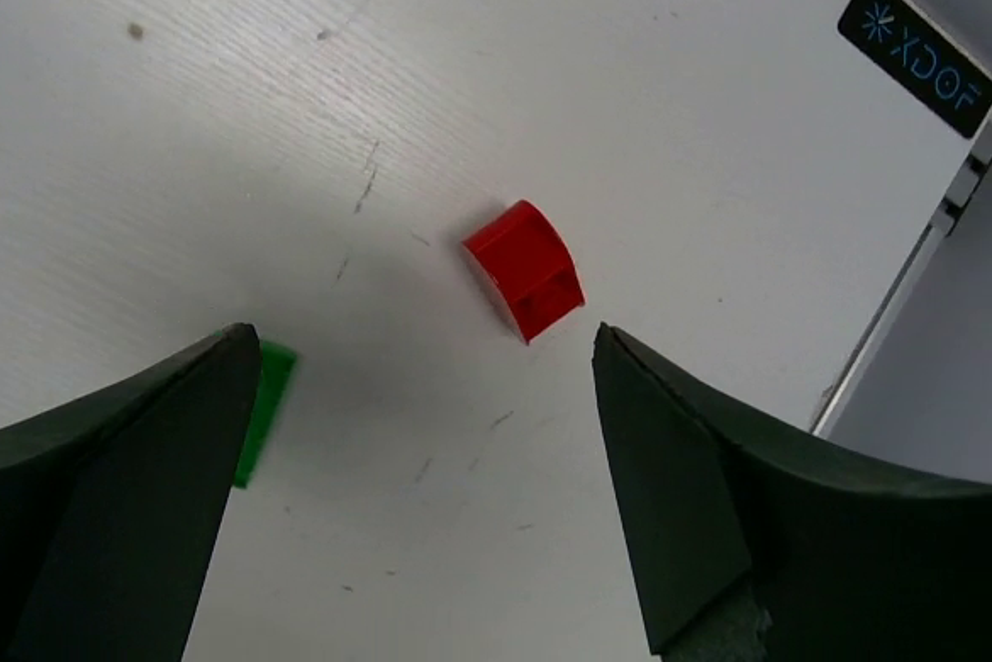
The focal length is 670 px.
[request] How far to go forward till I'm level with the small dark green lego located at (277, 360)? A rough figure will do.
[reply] 3 in or so.
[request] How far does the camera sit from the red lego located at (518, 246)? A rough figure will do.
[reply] 11 in, roughly.
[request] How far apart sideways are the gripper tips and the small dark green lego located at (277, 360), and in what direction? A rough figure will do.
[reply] Estimate: 3 in left.
